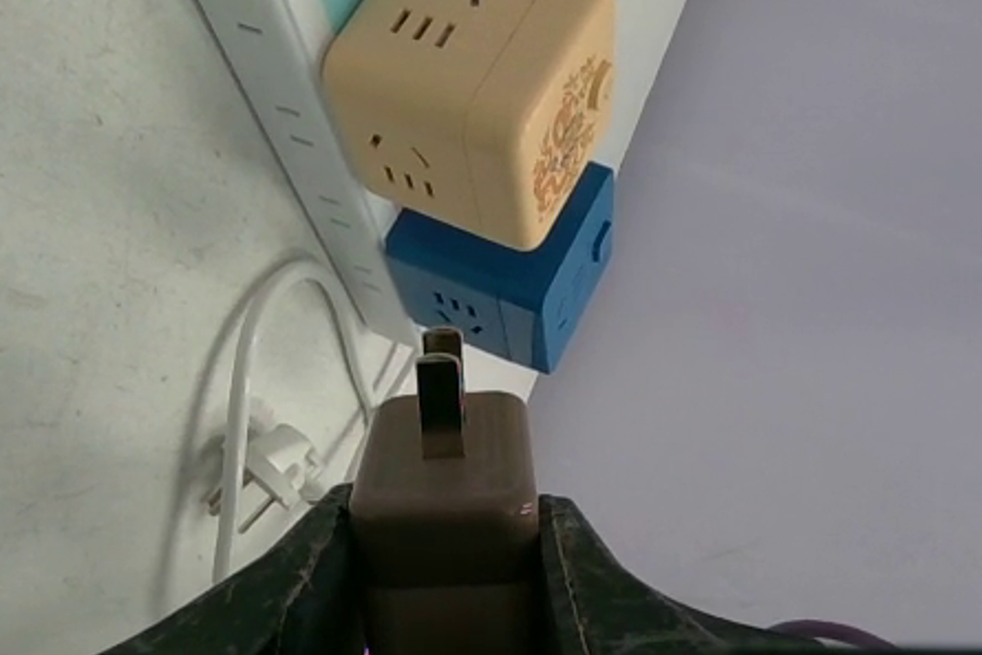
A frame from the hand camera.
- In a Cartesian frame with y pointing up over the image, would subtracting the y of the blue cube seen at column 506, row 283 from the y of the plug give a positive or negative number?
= negative
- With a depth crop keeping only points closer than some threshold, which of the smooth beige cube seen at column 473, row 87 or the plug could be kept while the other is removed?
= the plug
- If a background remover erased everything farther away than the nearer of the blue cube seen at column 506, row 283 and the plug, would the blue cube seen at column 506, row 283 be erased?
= yes
